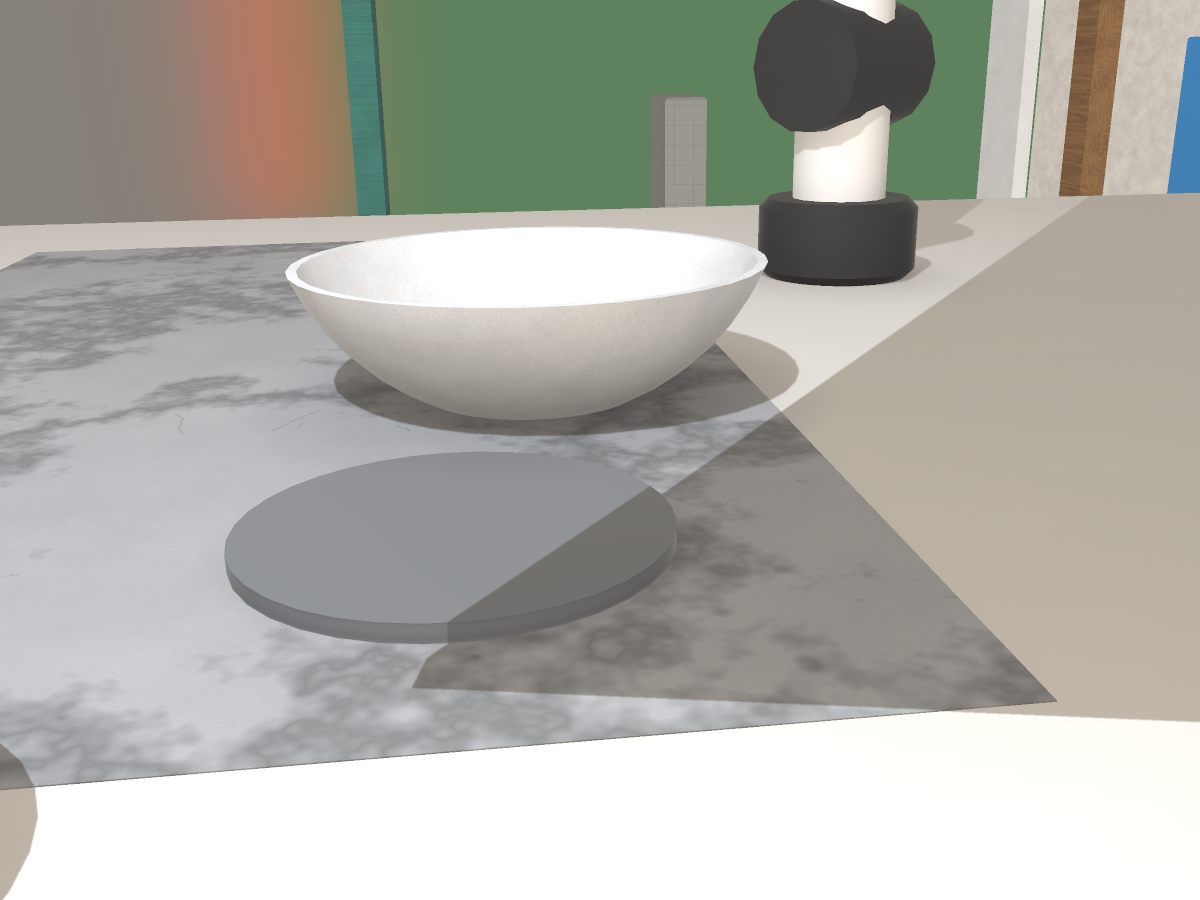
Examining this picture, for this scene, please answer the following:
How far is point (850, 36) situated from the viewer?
480mm

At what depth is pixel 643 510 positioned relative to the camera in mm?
256

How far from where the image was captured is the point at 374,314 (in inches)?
11.77

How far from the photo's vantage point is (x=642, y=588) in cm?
22.8

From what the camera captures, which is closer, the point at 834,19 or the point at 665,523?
the point at 665,523

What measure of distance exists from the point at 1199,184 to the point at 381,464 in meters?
3.064

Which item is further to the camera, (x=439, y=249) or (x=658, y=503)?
(x=439, y=249)

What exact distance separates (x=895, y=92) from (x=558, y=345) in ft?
0.924

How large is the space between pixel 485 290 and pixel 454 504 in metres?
0.163

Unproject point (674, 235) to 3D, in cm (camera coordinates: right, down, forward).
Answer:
(2.5, -7.2, 40.0)

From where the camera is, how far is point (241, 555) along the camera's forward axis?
236 mm

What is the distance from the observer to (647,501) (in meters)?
0.261

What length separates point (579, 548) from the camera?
237 millimetres

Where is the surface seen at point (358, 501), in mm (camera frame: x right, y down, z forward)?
(-54, 12, 264)

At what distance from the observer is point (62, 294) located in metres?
0.527

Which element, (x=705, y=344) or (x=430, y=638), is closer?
(x=430, y=638)

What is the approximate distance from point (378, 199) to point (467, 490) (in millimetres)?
2232
